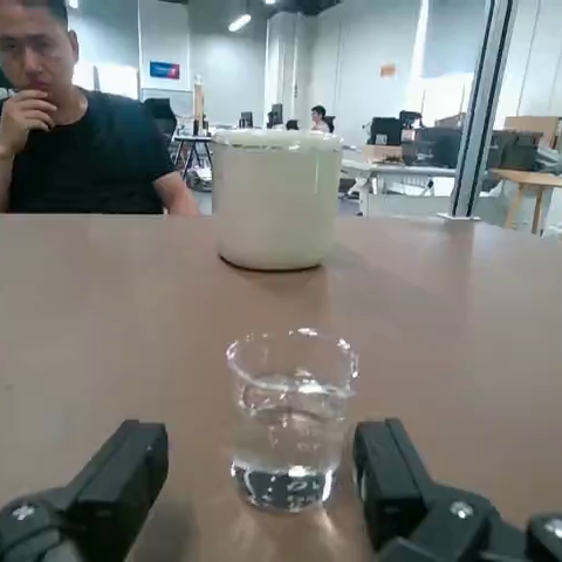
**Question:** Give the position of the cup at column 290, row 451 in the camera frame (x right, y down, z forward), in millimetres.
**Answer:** (-1, 63, 173)

